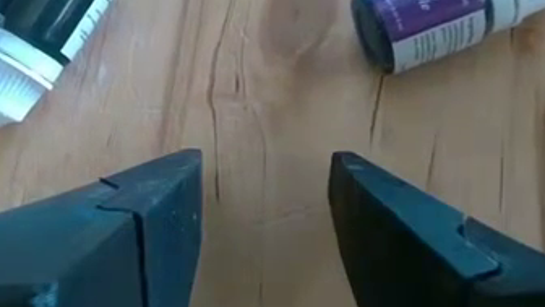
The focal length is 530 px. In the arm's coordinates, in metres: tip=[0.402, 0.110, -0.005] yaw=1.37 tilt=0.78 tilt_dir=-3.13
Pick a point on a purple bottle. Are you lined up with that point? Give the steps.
Purple bottle: at (458, 8)
Where the gripper would land, going straight down: (275, 176)
Offset right in the picture ≈ 0.040 m
Offset up in the picture ≈ 0.031 m
Picture right, in the arm's axes = (cos(yaw), sin(yaw)) = (cos(1.37), sin(1.37)) = (0.199, 0.980)
Picture up, in the arm's axes = (-sin(yaw), cos(yaw)) = (-0.980, 0.199)
Move = offset right × picture right + offset up × picture up = 0.040 × (0.199, 0.980) + 0.031 × (-0.980, 0.199) = (-0.022, 0.045) m
Target = tip + move = (0.402, 0.110) + (-0.022, 0.045) = (0.380, 0.155) m
Length of the move = √((-0.022)² + 0.045²) = 0.050 m
Lined up (within 0.02 m)? 0.050 ≥ 0.02, so no
